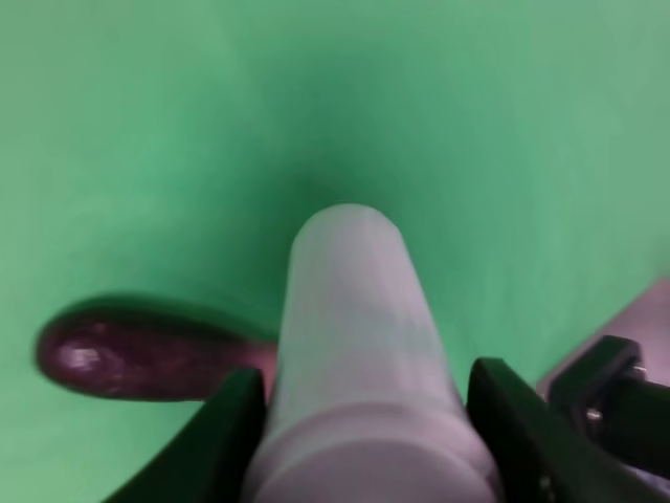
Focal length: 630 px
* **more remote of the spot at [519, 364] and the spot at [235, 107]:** The spot at [519, 364]
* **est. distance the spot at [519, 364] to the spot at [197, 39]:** 34.5 centimeters
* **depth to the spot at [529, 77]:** 47.5 centimeters
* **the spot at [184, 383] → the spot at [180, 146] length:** 12.3 centimeters
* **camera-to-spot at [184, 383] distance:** 32.1 centimeters
